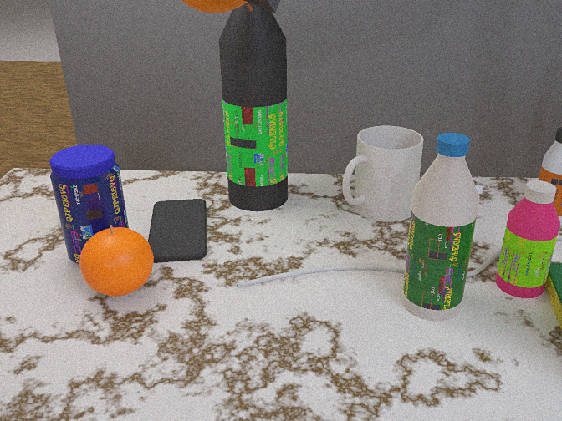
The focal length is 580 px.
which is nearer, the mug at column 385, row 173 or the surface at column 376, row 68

The mug at column 385, row 173.

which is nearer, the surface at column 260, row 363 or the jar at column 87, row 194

The surface at column 260, row 363.

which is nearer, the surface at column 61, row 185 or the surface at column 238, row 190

The surface at column 61, row 185.

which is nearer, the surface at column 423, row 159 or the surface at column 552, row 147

The surface at column 552, row 147.

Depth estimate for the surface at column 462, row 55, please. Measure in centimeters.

110.6cm.

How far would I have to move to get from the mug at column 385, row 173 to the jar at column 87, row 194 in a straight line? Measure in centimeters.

37.2cm.

